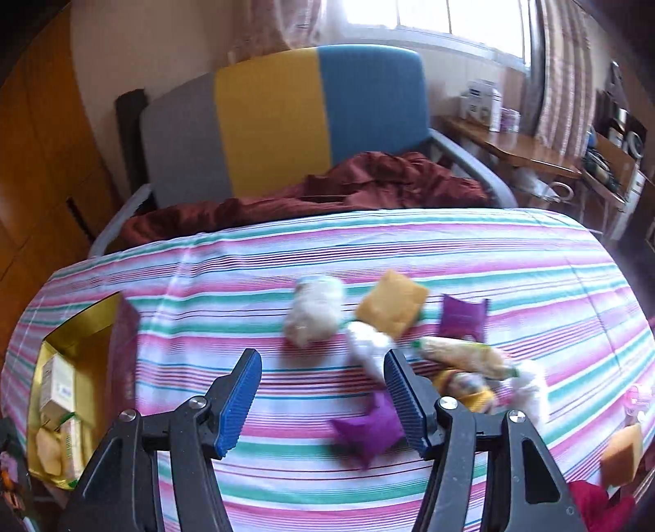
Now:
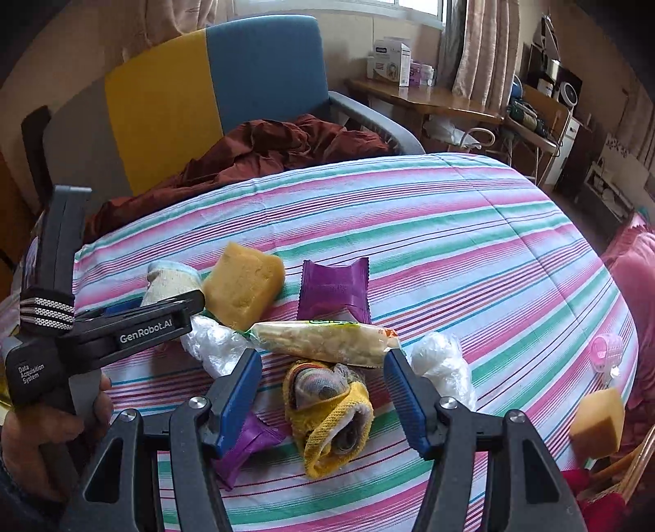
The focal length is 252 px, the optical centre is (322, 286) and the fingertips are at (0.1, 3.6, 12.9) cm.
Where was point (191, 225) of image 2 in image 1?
[331, 241]
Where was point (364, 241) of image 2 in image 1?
[479, 284]
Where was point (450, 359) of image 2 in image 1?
[537, 381]
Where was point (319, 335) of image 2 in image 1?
[465, 350]
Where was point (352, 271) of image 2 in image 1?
[479, 308]
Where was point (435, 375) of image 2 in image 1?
[526, 390]
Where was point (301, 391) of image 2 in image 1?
[454, 387]
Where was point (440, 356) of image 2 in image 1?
[532, 376]
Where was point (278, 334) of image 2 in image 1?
[440, 346]
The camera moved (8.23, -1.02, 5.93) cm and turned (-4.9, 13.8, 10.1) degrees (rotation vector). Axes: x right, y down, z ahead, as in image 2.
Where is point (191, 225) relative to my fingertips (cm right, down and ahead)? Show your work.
Match in image 1: (331, 241)
Lens distortion: too large to triangulate
Depth ~ 28.6 cm
Right of the camera ~ -16.7 cm
Down from the camera ~ -7.8 cm
Offset = (right, down, depth) - fingertips = (-16.7, -7.8, 28.6) - (0.1, 3.6, 12.9) = (-16.8, -11.4, 15.7) cm
Would closing now pinch that exact spot? no
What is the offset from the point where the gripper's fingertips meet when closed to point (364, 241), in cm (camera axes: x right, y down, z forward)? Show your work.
Match in image 1: (479, 284)
Lens distortion: too large to triangulate
Depth ~ 26.3 cm
Right of the camera ~ 4.6 cm
Down from the camera ~ -4.8 cm
Offset = (right, down, depth) - fingertips = (4.6, -4.8, 26.3) - (0.1, 3.6, 12.9) = (4.5, -8.4, 13.4) cm
Would closing now pinch that exact spot? no
